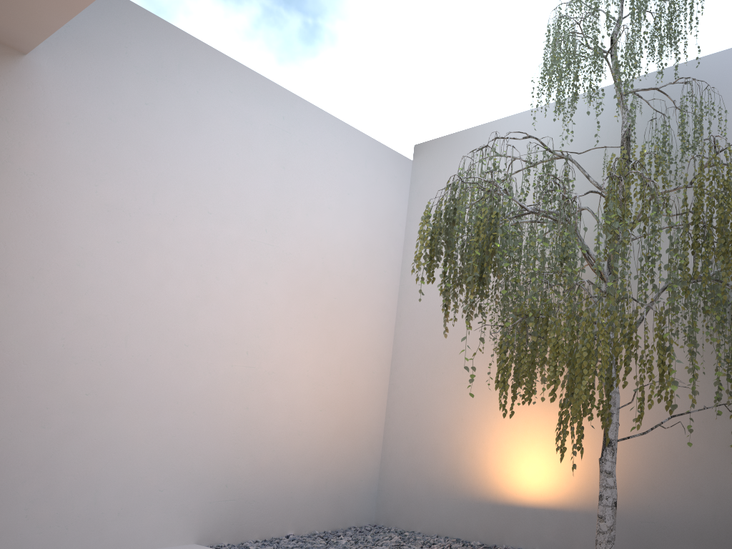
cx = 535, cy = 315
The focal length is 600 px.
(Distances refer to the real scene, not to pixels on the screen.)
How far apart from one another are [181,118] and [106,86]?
0.43m

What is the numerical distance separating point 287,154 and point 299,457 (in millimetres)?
2239

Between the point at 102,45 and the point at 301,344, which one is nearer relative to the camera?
the point at 102,45

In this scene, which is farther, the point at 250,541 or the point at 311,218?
the point at 311,218

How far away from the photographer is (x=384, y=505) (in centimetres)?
493

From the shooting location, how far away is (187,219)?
12.5 feet

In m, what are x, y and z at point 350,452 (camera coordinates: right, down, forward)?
(-1.45, 1.10, 4.79)

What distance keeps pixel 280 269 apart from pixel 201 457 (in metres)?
1.37

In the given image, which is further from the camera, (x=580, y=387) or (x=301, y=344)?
(x=301, y=344)

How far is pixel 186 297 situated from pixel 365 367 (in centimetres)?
153

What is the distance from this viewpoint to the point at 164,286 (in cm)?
368

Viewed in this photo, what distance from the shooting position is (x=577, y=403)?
242cm

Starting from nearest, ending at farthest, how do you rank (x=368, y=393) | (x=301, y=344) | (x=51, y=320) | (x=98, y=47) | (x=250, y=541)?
(x=51, y=320) < (x=98, y=47) < (x=250, y=541) < (x=301, y=344) < (x=368, y=393)

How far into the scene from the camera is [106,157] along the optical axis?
136 inches

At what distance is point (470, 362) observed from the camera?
15.5ft

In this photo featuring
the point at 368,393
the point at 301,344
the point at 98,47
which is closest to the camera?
the point at 98,47

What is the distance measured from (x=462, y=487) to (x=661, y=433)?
1.63 meters

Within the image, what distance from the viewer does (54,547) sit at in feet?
10.3

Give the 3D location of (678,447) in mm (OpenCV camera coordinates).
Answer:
(898, 820, 3714)

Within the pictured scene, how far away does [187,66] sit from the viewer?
12.7 feet

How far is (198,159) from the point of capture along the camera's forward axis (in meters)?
3.90

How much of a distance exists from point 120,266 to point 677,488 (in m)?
3.56

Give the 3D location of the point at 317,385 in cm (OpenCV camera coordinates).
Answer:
(-165, 54, 456)
